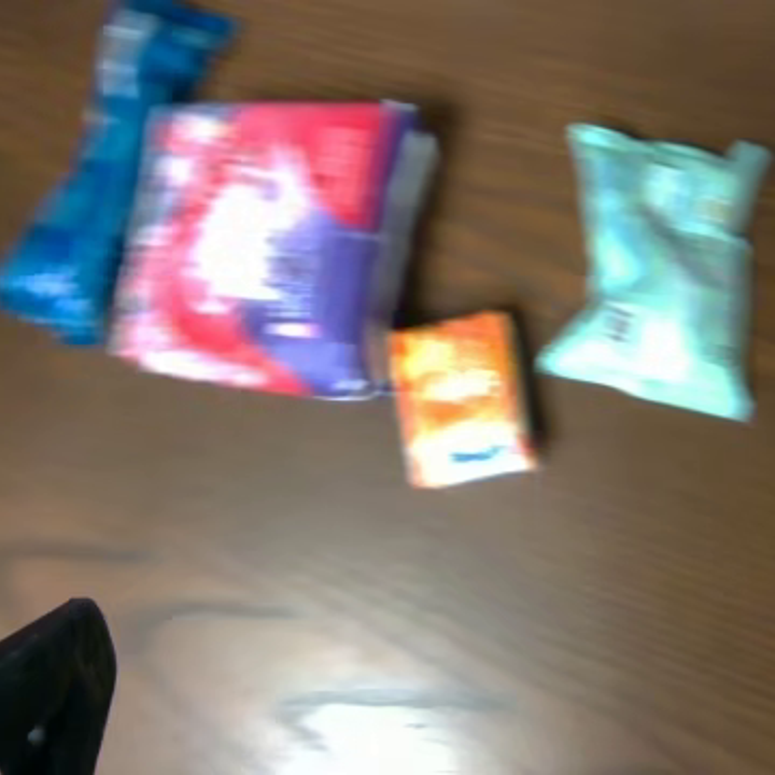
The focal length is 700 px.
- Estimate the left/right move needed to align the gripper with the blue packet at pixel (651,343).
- Looks like 8.9 centimeters to the right.
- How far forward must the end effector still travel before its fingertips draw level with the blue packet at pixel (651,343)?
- 20.9 centimeters forward.
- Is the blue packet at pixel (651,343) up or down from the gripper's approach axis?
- It's down.
